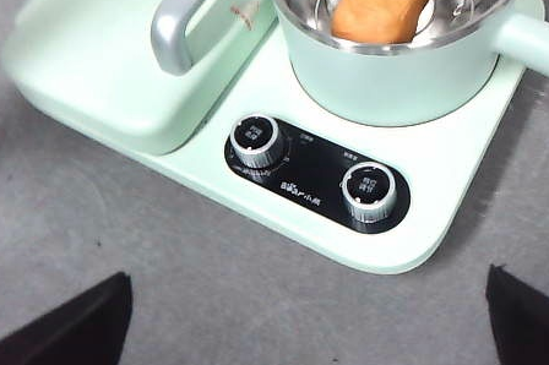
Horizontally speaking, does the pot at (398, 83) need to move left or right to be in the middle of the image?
left
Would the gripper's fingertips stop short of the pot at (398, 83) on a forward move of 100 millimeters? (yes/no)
yes
